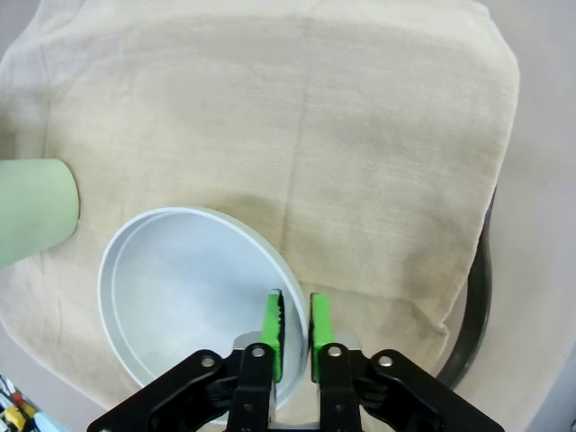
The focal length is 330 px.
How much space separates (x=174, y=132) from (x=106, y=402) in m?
0.230

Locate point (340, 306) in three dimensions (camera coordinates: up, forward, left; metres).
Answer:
(-0.046, 0.175, -0.026)

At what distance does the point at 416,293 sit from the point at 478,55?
129 mm

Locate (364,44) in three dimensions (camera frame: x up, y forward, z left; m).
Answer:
(0.087, 0.141, -0.035)

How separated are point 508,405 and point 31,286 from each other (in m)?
0.409

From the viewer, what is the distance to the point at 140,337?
6.88 inches

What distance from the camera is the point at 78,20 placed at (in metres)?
0.177

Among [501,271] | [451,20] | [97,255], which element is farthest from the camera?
[97,255]

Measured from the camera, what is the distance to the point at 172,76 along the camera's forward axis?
16.9 centimetres

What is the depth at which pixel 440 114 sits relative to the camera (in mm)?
139

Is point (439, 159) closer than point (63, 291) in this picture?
Yes

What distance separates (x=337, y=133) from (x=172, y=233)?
0.099 meters

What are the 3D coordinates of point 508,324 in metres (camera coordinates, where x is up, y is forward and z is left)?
(-0.063, 0.164, -0.132)

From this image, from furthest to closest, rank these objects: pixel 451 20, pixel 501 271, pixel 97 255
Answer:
pixel 97 255
pixel 501 271
pixel 451 20

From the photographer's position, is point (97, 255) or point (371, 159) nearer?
point (371, 159)

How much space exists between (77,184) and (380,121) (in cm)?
20.8

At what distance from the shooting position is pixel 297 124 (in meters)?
0.161

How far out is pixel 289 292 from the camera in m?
0.153

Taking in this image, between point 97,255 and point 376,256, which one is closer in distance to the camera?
point 376,256

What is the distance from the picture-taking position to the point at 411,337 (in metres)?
0.168

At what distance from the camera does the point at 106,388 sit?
0.723ft

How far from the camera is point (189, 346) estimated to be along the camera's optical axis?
18.1 cm

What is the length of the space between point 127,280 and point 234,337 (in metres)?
0.070
